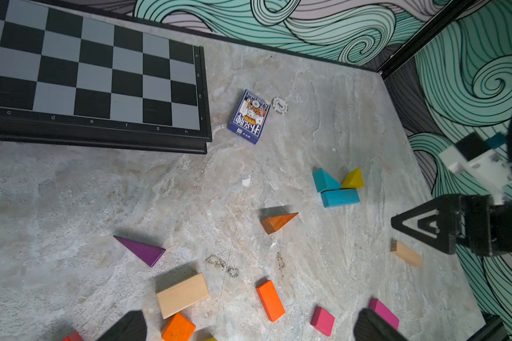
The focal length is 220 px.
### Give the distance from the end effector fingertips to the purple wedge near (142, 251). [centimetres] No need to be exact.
22

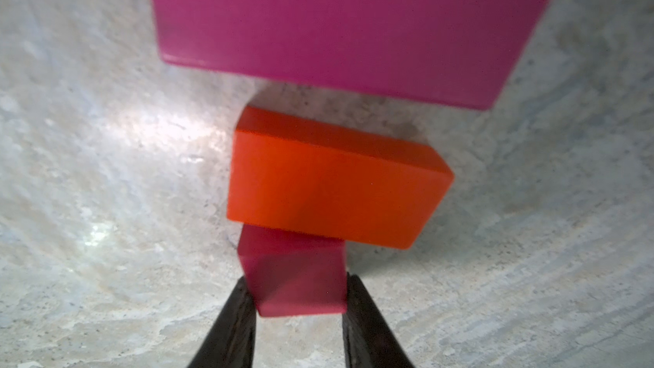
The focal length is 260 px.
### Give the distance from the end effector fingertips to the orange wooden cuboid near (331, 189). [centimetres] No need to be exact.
5

